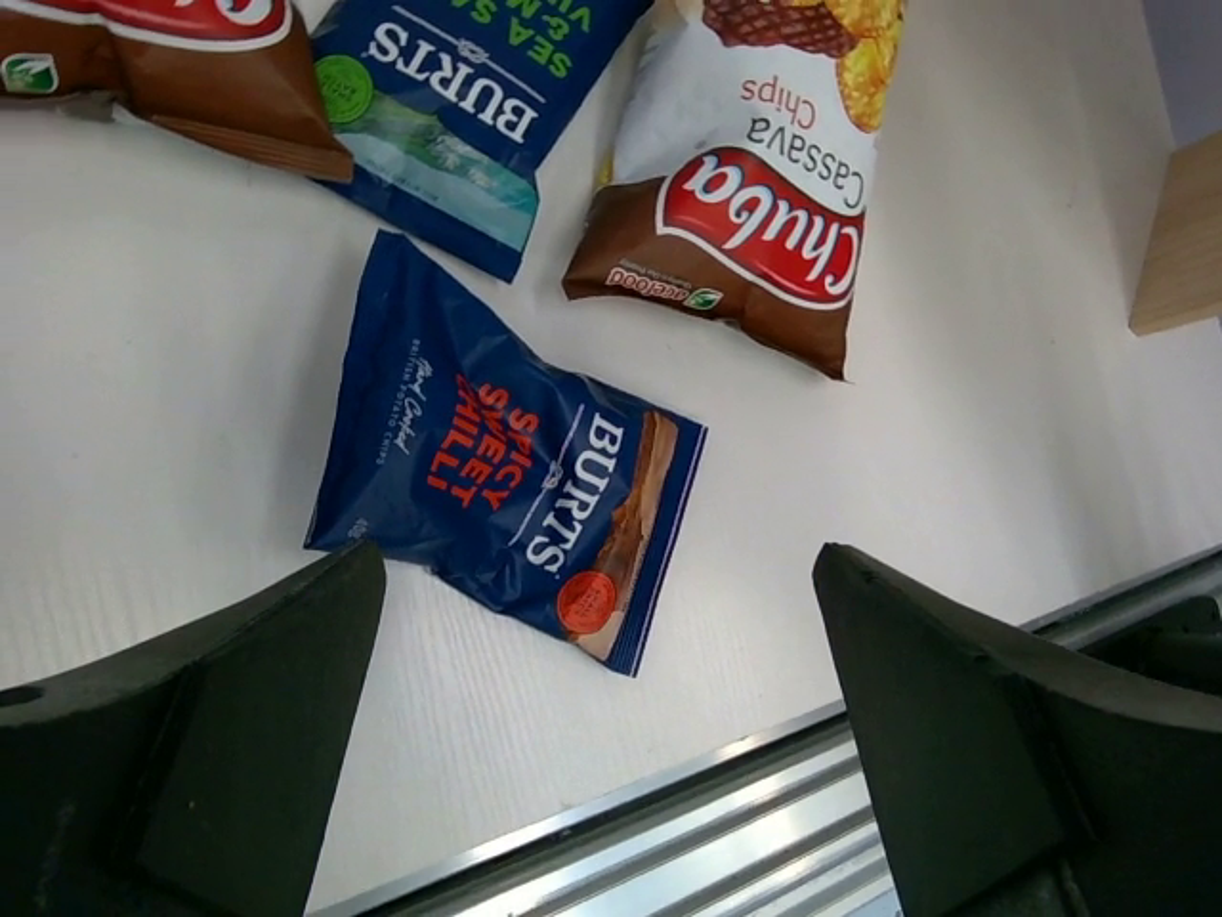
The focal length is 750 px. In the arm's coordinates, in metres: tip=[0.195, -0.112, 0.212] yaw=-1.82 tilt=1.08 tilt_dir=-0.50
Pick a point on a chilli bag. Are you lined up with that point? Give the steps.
Chilli bag: pixel (505, 457)
Where the gripper would land if lowered vertically: (414, 574)
Gap right in the picture ≈ 0.030 m
Gap up in the picture ≈ 0.050 m
Picture right, in the arm's axes = (cos(yaw), sin(yaw)) = (cos(-1.82), sin(-1.82)) = (-0.247, -0.969)
Picture up, in the arm's axes = (-sin(yaw), cos(yaw)) = (0.969, -0.247)
Move = gap right · picture right + gap up · picture up = 0.030 · (-0.247, -0.969) + 0.050 · (0.969, -0.247) = (0.041, -0.041) m
Goal = tip + move = (0.195, -0.112) + (0.041, -0.041) = (0.236, -0.153) m
Length of the move = √(0.041² + (-0.041)²) = 0.058 m
Lined up (within 0.02 m)? 0.058 ≥ 0.02, so no
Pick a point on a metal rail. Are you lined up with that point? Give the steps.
Metal rail: pixel (762, 841)
Where the gripper would land if lowered vertically: (414, 574)
Gap right in the picture ≈ 0.188 m
Gap up in the picture ≈ -0.137 m
Picture right, in the arm's axes = (cos(yaw), sin(yaw)) = (cos(-1.82), sin(-1.82)) = (-0.247, -0.969)
Picture up, in the arm's axes = (-sin(yaw), cos(yaw)) = (0.969, -0.247)
Move = gap right · picture right + gap up · picture up = 0.188 · (-0.247, -0.969) + (-0.137) · (0.969, -0.247) = (-0.179, -0.148) m
Goal = tip + move = (0.195, -0.112) + (-0.179, -0.148) = (0.016, -0.260) m
Length of the move = √((-0.179)² + (-0.148)²) = 0.232 m
Lined up (within 0.02 m)? 0.232 ≥ 0.02, so no
